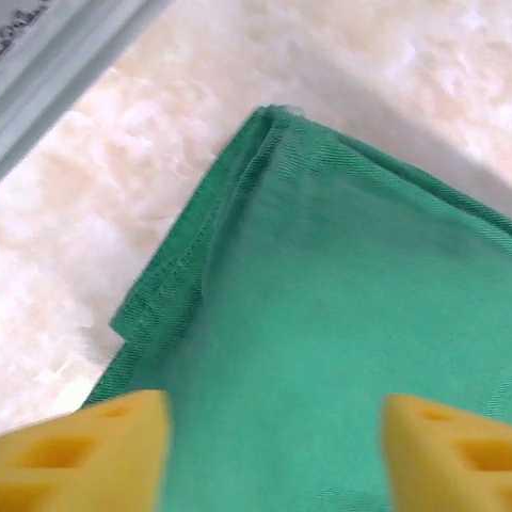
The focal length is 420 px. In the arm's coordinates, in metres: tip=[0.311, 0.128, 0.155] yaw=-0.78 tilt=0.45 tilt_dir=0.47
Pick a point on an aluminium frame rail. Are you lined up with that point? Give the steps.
Aluminium frame rail: pixel (10, 74)
Spot straight below the gripper: (237, 316)
Offset right in the picture: about -0.120 m
Offset up in the picture: about 0.127 m
Picture right, in the arm's axes = (cos(yaw), sin(yaw)) = (cos(-0.78), sin(-0.78)) = (0.711, -0.703)
Picture up, in the arm's axes = (-sin(yaw), cos(yaw)) = (0.703, 0.711)
Move = offset right * picture right + offset up * picture up = -0.120 * (0.711, -0.703) + 0.127 * (0.703, 0.711) = (0.004, 0.175) m
Target = tip + move = (0.311, 0.128) + (0.004, 0.175) = (0.315, 0.303) m
Distance to move = sqrt(0.004^2 + 0.175^2) = 0.175 m
Lined up (within 0.02 m)? 0.175 >= 0.02, so no
